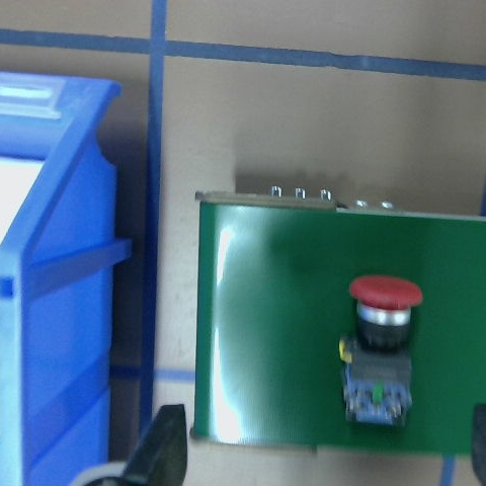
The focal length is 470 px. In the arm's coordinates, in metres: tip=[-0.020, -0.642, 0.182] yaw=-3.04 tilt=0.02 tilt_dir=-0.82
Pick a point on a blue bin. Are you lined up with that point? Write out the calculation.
Blue bin: pixel (59, 250)
Spot straight below the gripper: (322, 321)
Gap right in the picture ≈ -0.140 m
Gap up in the picture ≈ 0.049 m
Picture right, in the arm's axes = (cos(yaw), sin(yaw)) = (cos(-3.04), sin(-3.04)) = (-0.995, -0.101)
Picture up, in the arm's axes = (-sin(yaw), cos(yaw)) = (0.101, -0.995)
Move = gap right × picture right + gap up × picture up = -0.140 × (-0.995, -0.101) + 0.049 × (0.101, -0.995) = (0.144, -0.035) m
Goal = tip + move = (-0.020, -0.642) + (0.144, -0.035) = (0.124, -0.677) m
Distance to move = √(0.144² + (-0.035)²) = 0.148 m
Lined up (within 0.02 m)? 0.148 ≥ 0.02, so no
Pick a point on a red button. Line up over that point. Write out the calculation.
Red button: pixel (386, 293)
Spot straight below the gripper: (322, 321)
Gap right in the picture ≈ 0.036 m
Gap up in the picture ≈ 0.019 m
Picture right, in the arm's axes = (cos(yaw), sin(yaw)) = (cos(-3.04), sin(-3.04)) = (-0.995, -0.101)
Picture up, in the arm's axes = (-sin(yaw), cos(yaw)) = (0.101, -0.995)
Move = gap right × picture right + gap up × picture up = 0.036 × (-0.995, -0.101) + 0.019 × (0.101, -0.995) = (-0.034, -0.023) m
Goal = tip + move = (-0.020, -0.642) + (-0.034, -0.023) = (-0.054, -0.665) m
Distance to move = √((-0.034)² + (-0.023)²) = 0.041 m
Lined up to begin with (within 0.02 m)? 0.041 ≥ 0.02, so no
